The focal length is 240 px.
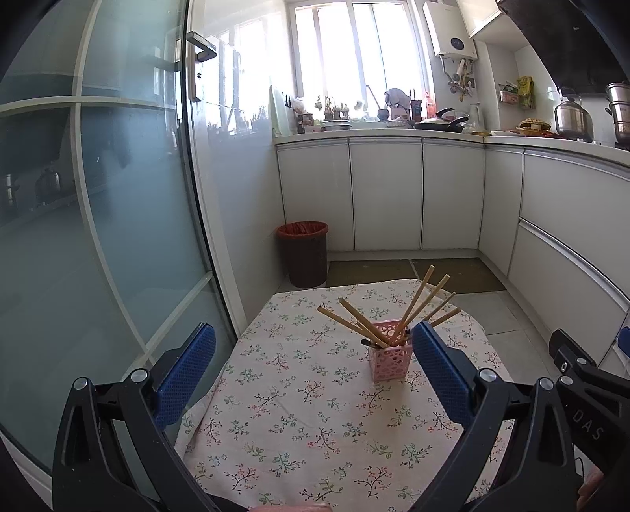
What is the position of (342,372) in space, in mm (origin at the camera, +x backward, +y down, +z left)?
(-458, 235, -55)

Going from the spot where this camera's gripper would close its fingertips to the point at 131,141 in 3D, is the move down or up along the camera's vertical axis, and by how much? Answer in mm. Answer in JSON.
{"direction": "up", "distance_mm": 211}

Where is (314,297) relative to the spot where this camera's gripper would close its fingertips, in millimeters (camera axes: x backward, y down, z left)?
(-582, 84, 5)

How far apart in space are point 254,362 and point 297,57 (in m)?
2.128

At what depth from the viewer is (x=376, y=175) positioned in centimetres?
123.4

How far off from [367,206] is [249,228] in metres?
0.681

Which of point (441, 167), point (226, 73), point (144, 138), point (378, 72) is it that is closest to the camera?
point (144, 138)

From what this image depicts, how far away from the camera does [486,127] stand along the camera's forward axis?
1274 millimetres

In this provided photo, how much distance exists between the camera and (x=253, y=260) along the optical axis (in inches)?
39.12

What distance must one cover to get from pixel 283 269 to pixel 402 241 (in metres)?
0.716

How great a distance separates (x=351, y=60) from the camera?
1468 millimetres

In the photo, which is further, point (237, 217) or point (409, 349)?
point (237, 217)

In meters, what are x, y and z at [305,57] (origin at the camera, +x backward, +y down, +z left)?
(-1.502, -1.655, 0.085)

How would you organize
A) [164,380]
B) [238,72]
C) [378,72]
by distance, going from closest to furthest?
1. [164,380]
2. [238,72]
3. [378,72]

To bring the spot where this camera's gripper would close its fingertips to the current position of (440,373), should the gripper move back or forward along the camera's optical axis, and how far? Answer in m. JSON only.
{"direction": "back", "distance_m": 0.051}

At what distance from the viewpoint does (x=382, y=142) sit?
3.781 feet

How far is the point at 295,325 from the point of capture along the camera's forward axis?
612 millimetres

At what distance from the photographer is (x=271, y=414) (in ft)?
1.221

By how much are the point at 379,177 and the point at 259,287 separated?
0.838m

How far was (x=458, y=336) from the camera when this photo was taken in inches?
19.30

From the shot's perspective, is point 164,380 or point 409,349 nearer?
point 164,380

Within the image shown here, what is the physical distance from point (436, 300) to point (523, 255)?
641mm

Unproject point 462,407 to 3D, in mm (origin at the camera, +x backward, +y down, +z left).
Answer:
(-61, 51, -50)

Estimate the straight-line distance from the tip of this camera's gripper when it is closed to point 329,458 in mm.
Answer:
322

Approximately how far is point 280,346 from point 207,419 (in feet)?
0.817

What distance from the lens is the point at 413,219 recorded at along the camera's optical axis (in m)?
1.305

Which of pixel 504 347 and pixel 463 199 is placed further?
pixel 463 199
